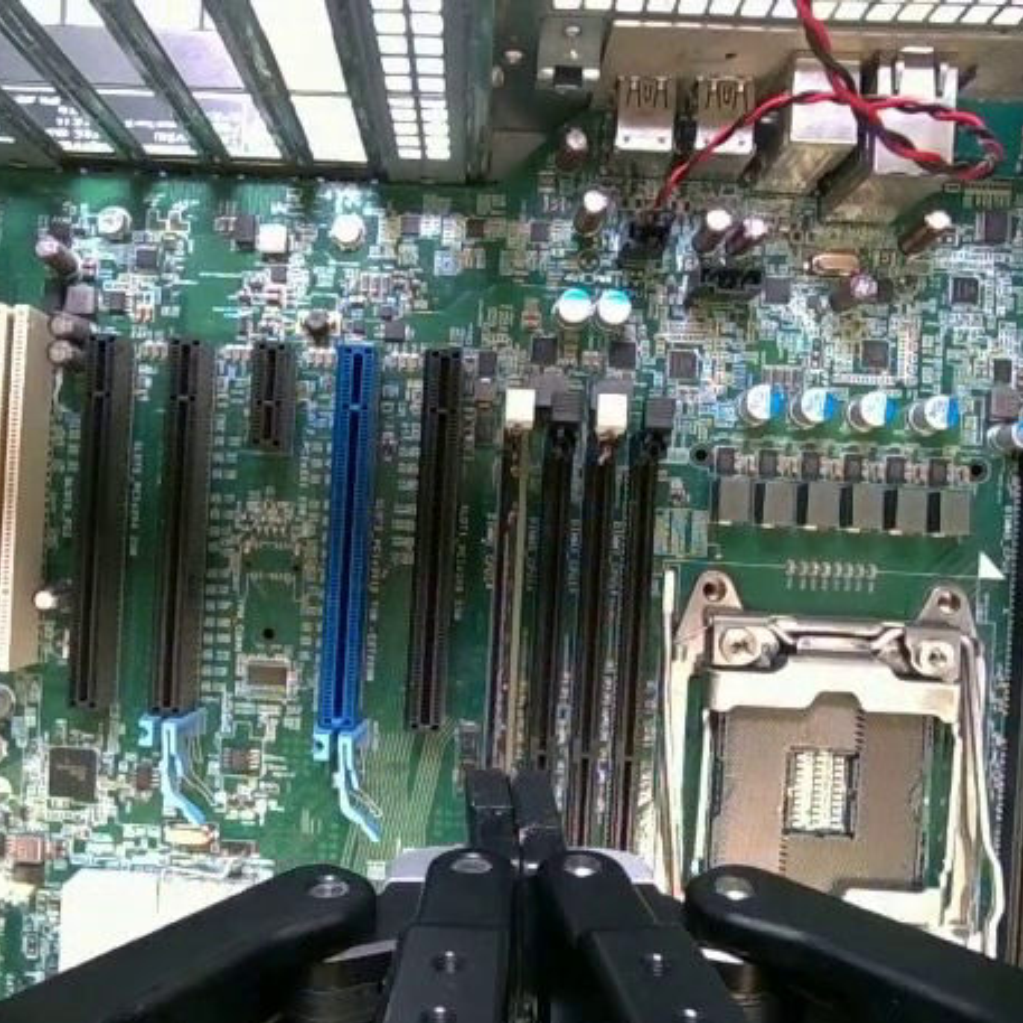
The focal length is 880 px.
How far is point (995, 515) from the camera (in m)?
0.210
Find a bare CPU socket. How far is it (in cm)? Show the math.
Location: (822, 773)
Endpoints: (703, 746), (978, 762)
Size in pixels = sqrt((978 - 703)^2 + (762 - 746)^2) = 275 px
Physical size: about 6.6 cm
Depth = focal length * physical size / size in pixels = 880 * 6.6 / 275 = 21.1 cm
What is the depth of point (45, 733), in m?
0.217
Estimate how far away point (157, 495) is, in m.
0.216
